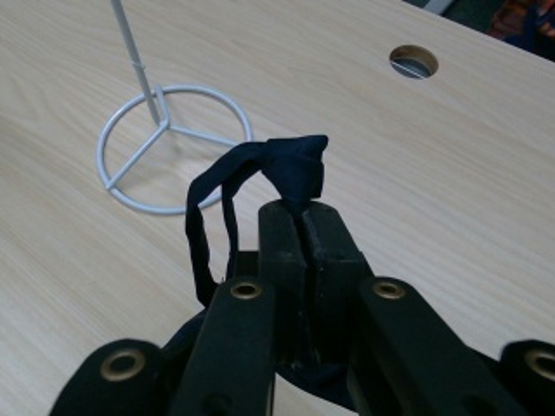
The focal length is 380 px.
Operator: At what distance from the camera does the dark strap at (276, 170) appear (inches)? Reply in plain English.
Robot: The distance from the camera to the dark strap at (276, 170) is 4.3 inches.
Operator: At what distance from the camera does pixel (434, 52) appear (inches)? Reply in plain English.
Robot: The distance from the camera to pixel (434, 52) is 15.5 inches.
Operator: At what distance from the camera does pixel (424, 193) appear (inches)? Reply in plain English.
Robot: The distance from the camera to pixel (424, 193) is 12.5 inches.
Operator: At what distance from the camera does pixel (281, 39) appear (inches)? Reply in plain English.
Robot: The distance from the camera to pixel (281, 39) is 15.6 inches.
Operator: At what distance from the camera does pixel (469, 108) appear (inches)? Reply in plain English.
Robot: The distance from the camera to pixel (469, 108) is 14.2 inches.
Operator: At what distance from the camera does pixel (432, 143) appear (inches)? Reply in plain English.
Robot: The distance from the camera to pixel (432, 143) is 13.4 inches.
